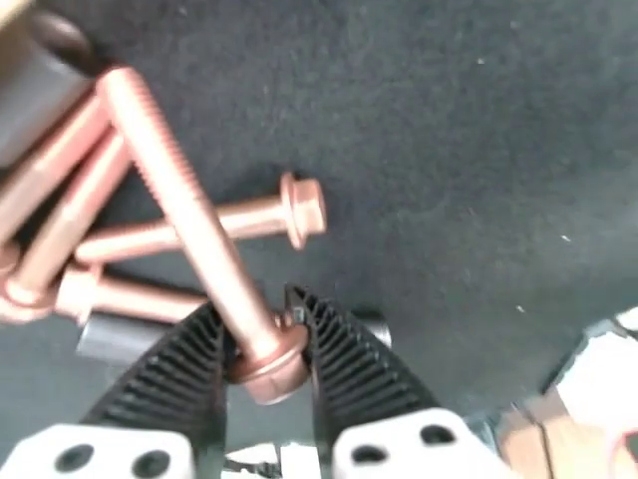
Q1. Is pixel column 293, row 92 more distant from the camera than 20 centimeters? (Y/N)
A1. N

Q2. How much extra distance from the camera does pixel column 416, row 369 have compared with pixel column 130, row 215? Tell me briefly.
A2. 6 centimeters farther.

Q3. In this photo, does the bolt at column 180, row 200 lie less than 30 centimeters from the point the shot was taken from? (Y/N)
A3. Y

Q4. Calculate the distance from the bolt at column 180, row 200 to pixel column 130, row 215. Answer in a sentence.
A4. That's roughly 6 centimeters.

Q5. How much more distant from the viewpoint is pixel column 389, row 320 than pixel column 52, row 161? Tell me briefly.
A5. 7 centimeters farther.

Q6. Need depth of pixel column 349, row 92 from the camera. Tell me briefly.
A6. Around 12 centimeters.

